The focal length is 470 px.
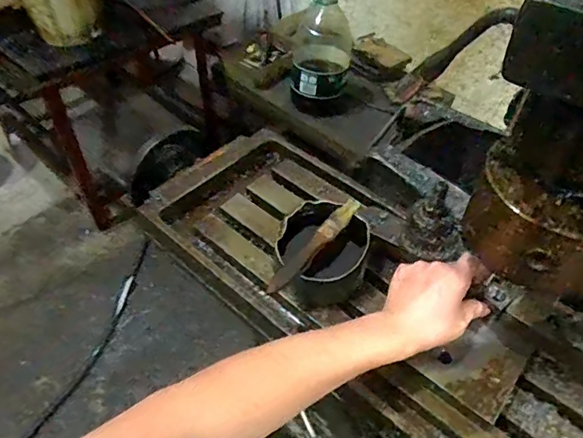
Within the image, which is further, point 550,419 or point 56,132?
point 56,132

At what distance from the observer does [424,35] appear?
166.4 centimetres

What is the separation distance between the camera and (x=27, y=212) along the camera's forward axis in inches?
72.17

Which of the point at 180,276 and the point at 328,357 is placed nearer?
the point at 328,357

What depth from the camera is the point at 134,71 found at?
197.9 centimetres

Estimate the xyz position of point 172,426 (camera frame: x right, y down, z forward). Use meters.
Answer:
(-0.076, 0.132, 0.307)

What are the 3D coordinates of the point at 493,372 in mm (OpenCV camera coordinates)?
(197, 149, 460)

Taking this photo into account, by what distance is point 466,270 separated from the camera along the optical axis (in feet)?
1.476

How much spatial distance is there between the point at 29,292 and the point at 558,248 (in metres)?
1.691

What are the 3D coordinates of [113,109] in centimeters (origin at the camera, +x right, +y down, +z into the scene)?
(-90.1, -55.5, 238.8)

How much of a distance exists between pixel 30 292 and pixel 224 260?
4.282 ft

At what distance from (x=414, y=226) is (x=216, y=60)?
4.862 ft

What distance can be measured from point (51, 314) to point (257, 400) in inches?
58.75

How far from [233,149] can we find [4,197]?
5.642 ft

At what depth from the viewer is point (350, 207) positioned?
54.6cm

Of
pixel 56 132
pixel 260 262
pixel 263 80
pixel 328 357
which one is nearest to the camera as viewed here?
pixel 328 357

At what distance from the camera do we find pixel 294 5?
2143 millimetres

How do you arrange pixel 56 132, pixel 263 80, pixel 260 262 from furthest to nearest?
pixel 56 132, pixel 263 80, pixel 260 262

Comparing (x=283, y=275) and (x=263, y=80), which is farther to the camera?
(x=263, y=80)

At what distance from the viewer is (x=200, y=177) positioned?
26.93 inches

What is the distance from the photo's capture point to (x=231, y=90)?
1.784 m

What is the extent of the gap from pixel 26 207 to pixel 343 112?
127.8 centimetres

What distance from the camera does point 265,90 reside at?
1.770m
